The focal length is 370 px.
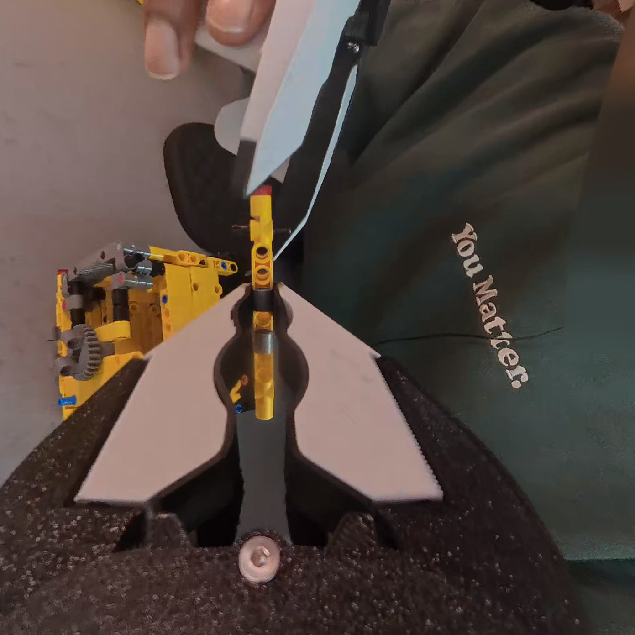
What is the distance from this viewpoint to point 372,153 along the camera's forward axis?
0.340m

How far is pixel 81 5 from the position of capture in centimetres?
27.7

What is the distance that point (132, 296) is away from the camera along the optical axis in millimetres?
186

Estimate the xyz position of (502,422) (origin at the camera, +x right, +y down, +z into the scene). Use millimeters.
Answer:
(119, 70, 260)

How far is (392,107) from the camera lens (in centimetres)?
34.3

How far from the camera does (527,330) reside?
262 mm

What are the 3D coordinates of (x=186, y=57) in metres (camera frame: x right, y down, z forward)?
(-0.046, -0.090, 0.125)

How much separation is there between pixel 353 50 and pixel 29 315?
226 millimetres

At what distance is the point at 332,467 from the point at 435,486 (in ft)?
0.060

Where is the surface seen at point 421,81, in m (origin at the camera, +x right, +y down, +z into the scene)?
(0.085, -0.201, 0.334)

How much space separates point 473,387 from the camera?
268mm

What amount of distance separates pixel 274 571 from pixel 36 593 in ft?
0.110

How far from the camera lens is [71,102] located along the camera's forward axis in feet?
0.831

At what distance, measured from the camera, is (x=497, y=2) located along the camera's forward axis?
308 mm

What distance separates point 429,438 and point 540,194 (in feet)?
0.861

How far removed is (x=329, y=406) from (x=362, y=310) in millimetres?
229

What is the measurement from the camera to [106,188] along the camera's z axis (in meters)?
0.259

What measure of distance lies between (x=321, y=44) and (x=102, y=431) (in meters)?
0.120
